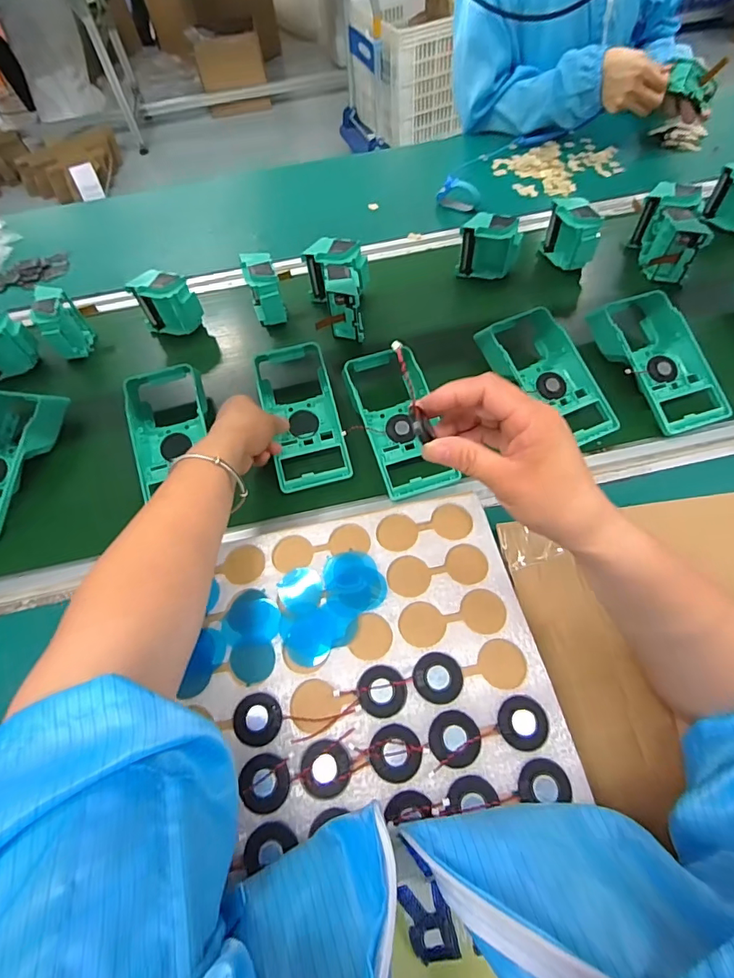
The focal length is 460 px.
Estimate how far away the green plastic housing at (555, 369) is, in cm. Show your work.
Edges: (509, 318), (586, 447)
Physical span ≈ 17.2 cm
Apparent span = √((586 − 509)² + (447 − 318)²) = 150 px
Distance = focal length × physical span / apparent span = 460 × 17.2 / 150 = 52.7 cm
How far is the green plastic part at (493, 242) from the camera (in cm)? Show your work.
Edges: (486, 212), (486, 281)
Physical span ≈ 9.6 cm
Apparent span = 281 − 212 = 69 px
Distance = focal length × physical span / apparent span = 460 × 9.6 / 69 = 64.0 cm
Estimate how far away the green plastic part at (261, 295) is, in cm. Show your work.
Edges: (253, 253), (277, 326)
Physical span ≈ 10.5 cm
Apparent span = √((277 − 253)² + (326 − 253)²) = 77 px
Distance = focal length × physical span / apparent span = 460 × 10.5 / 77 = 62.7 cm
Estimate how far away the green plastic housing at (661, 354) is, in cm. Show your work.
Edges: (623, 299), (692, 431)
Physical span ≈ 17.6 cm
Apparent span = √((692 − 623)² + (431 − 299)²) = 149 px
Distance = focal length × physical span / apparent span = 460 × 17.6 / 149 = 54.3 cm
